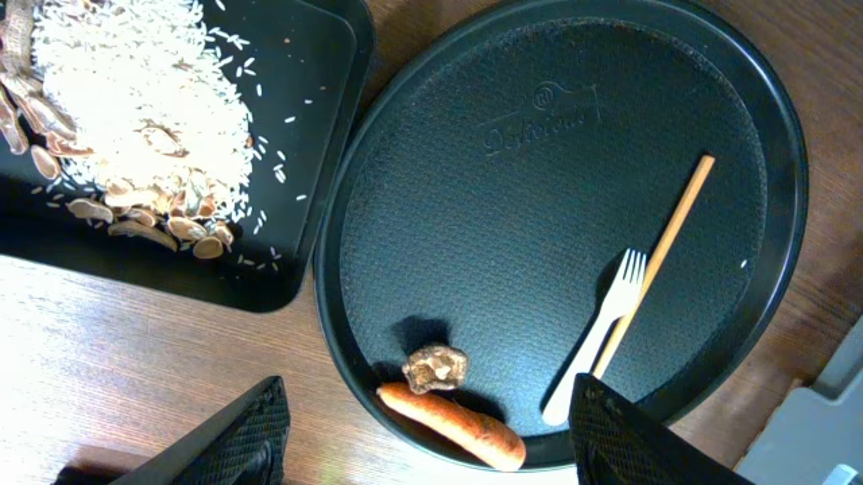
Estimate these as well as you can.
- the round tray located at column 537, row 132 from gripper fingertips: 23.5cm.
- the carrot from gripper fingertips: 26.3cm.
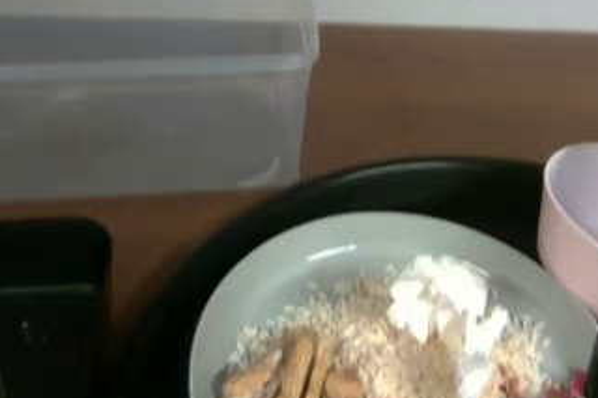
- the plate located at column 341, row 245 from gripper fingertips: 23.8cm.
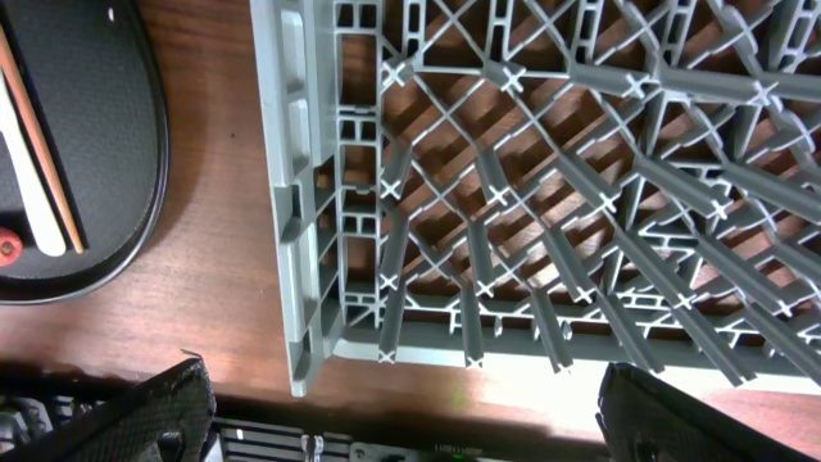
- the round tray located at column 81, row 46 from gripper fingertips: 32.8cm.
